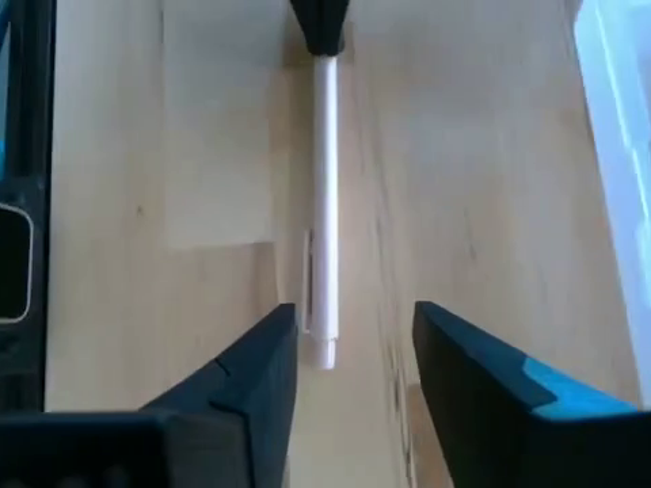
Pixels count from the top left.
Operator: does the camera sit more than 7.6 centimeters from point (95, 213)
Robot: yes
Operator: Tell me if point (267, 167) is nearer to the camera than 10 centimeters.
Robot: no
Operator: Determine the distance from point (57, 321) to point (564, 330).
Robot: About 19.3 centimeters, straight-line.
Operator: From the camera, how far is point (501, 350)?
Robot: I'd say 7.8 centimeters.
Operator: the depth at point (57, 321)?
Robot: Roughly 17.4 centimeters from the viewpoint.
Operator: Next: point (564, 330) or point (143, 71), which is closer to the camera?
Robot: Point (564, 330) is closer to the camera.
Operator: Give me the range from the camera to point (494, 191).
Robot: It's roughly 16.6 centimeters from the lens.
